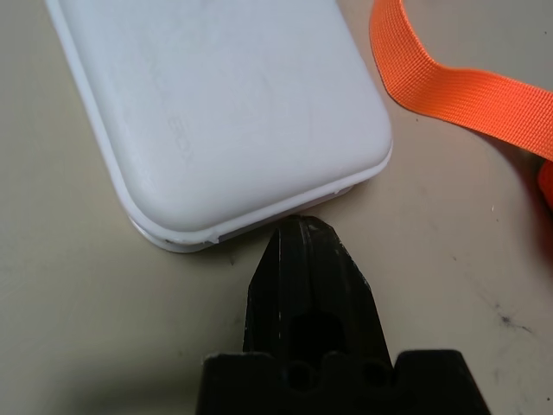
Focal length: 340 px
Q1. distance from camera to the spot at 466,85? Answer in inches. Format: JSON
A1. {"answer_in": 5.9}

Q2. So how far away from us is the spot at 269,336 in this picture? Answer in inches. Format: JSON
A2. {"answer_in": 2.9}

Q3. Please report the distance between the lens and the spot at 114,293. Answer in inches. Format: JSON
A3. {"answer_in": 3.8}

Q4. For my depth test, please say which of the spot at 465,194 and the spot at 352,278 is the farther object. Format: JSON
A4. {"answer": "spot at 465,194"}

Q5. Say the depth of the spot at 59,374. Answer in inches. Format: JSON
A5. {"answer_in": 3.5}

